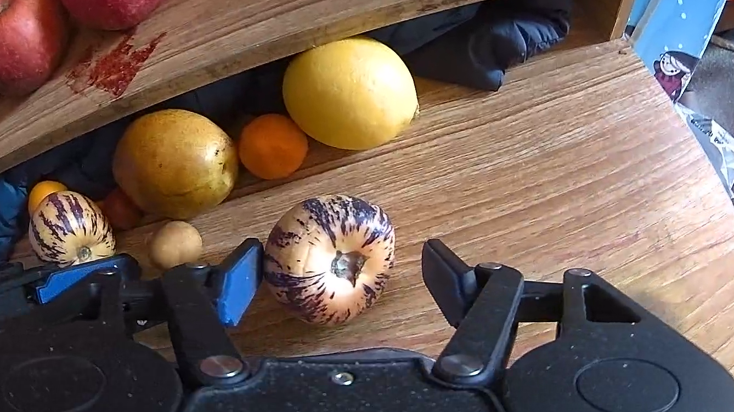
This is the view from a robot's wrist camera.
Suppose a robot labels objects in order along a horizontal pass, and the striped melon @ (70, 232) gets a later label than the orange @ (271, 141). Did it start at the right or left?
Right
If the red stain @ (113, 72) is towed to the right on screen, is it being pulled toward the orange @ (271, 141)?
Yes
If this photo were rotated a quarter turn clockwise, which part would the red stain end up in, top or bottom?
Top
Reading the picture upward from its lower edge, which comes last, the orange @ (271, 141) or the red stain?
The red stain
